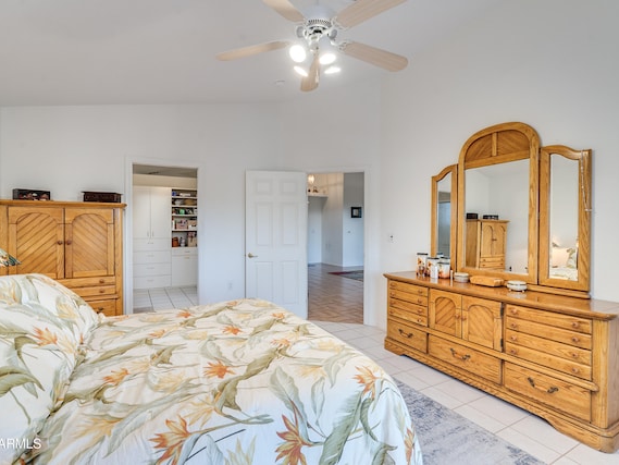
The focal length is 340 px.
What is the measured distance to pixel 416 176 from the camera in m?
3.64

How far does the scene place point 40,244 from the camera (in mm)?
3131

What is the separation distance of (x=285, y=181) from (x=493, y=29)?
277 cm

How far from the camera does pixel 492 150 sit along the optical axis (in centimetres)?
286

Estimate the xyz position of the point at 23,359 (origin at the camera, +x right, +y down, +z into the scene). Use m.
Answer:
(-0.90, 0.40, 1.06)

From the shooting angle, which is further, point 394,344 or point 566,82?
point 394,344

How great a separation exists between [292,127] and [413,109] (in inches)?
69.5

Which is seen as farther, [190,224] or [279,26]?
[190,224]

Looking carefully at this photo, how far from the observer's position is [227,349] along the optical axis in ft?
5.14

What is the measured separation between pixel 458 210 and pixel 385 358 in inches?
61.4

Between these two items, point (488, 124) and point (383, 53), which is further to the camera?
point (488, 124)

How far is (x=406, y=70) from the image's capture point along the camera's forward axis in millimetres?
3733

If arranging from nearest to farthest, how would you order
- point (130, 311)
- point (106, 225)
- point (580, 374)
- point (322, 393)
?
1. point (322, 393)
2. point (580, 374)
3. point (106, 225)
4. point (130, 311)

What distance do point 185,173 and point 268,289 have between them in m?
3.75

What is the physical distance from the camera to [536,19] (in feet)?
8.35

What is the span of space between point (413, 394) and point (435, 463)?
0.74 metres

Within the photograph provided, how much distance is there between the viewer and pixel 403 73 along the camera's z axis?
3.77 m

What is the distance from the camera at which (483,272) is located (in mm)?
2914

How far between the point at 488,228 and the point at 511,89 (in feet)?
3.75

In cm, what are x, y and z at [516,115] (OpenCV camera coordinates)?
(166, -94, 269)

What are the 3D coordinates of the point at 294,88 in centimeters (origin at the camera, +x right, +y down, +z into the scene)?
(-19, -176, 411)

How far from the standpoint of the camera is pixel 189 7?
2.25 meters

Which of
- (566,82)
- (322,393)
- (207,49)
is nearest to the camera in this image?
(322,393)
